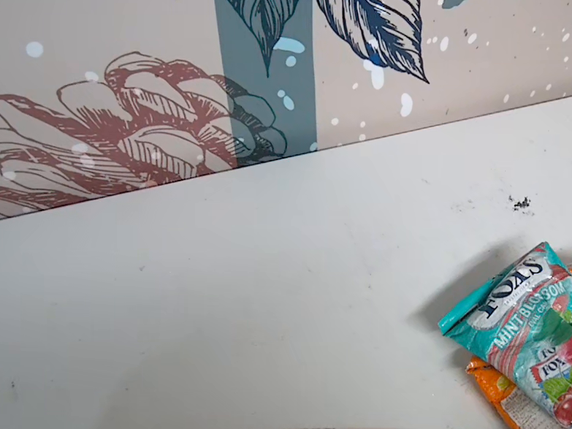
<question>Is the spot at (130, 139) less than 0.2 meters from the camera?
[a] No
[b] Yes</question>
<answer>[a]</answer>
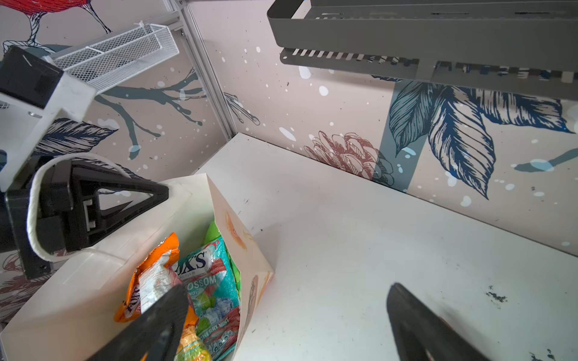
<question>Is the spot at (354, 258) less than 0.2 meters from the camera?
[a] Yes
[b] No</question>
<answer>[b]</answer>
